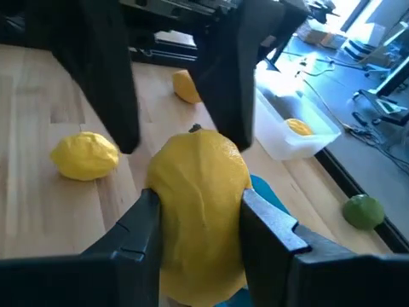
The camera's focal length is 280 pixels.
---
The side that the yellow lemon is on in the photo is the left.
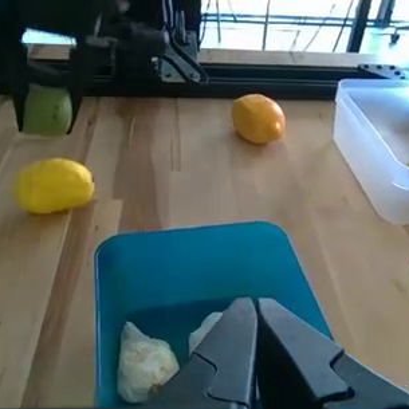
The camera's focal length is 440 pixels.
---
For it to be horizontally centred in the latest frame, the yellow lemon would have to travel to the right.
